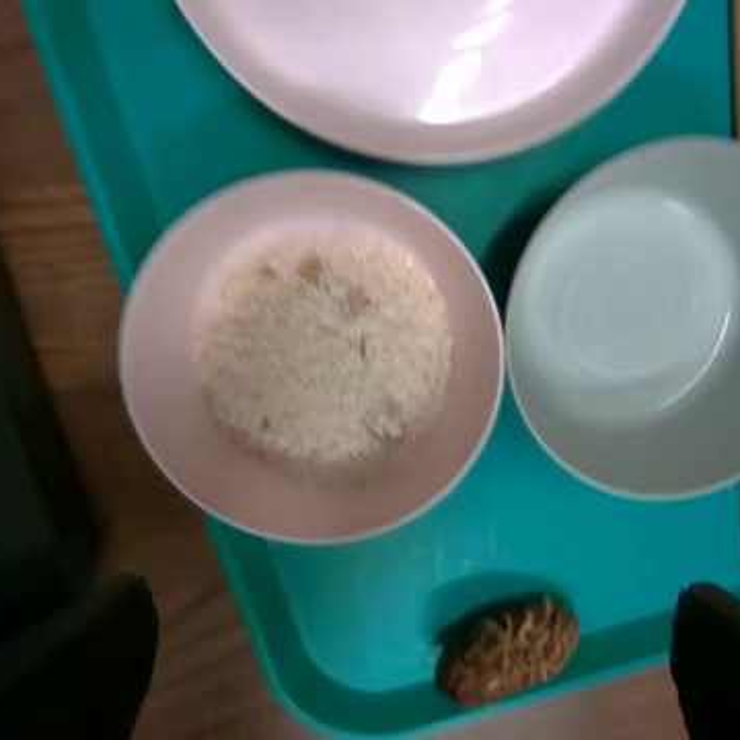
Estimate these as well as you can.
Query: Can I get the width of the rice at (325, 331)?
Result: 92 mm
